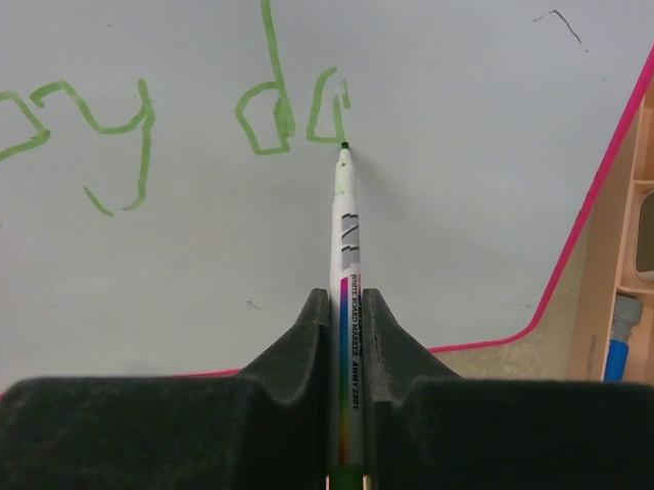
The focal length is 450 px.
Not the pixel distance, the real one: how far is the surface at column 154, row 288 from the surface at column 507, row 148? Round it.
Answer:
19 cm.
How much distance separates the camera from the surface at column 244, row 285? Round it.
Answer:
24 cm.
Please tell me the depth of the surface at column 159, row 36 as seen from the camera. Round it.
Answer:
15 cm.
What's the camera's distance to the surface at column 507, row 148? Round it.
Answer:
19 cm.
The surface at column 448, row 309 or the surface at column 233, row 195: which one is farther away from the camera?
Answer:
The surface at column 448, row 309.
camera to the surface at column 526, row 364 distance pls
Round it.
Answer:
33 cm.
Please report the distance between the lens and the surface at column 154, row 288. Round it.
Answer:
24 cm.
